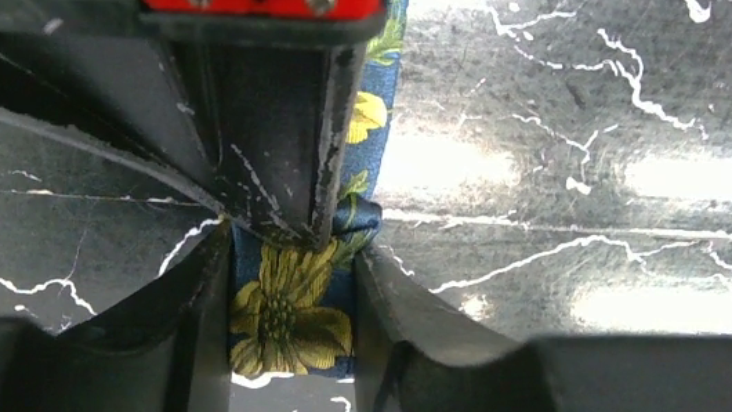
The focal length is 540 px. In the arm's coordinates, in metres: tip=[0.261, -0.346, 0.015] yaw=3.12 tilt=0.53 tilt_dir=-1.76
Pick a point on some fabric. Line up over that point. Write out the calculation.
Fabric: at (287, 322)
Spot straight below the gripper: (296, 238)
Offset right in the picture ≈ -0.004 m
Offset up in the picture ≈ -0.008 m
Picture right, in the arm's axes = (cos(yaw), sin(yaw)) = (cos(3.12), sin(3.12)) = (-1.000, 0.022)
Picture up, in the arm's axes = (-sin(yaw), cos(yaw)) = (-0.022, -1.000)
Move = offset right * picture right + offset up * picture up = -0.004 * (-1.000, 0.022) + (-0.008) * (-0.022, -1.000) = (0.004, 0.008) m
Goal = tip + move = (0.261, -0.346) + (0.004, 0.008) = (0.265, -0.338) m
Length of the move = sqrt(0.004^2 + 0.008^2) = 0.009 m
Lined up already (within 0.02 m)? 0.009 < 0.02, so yes
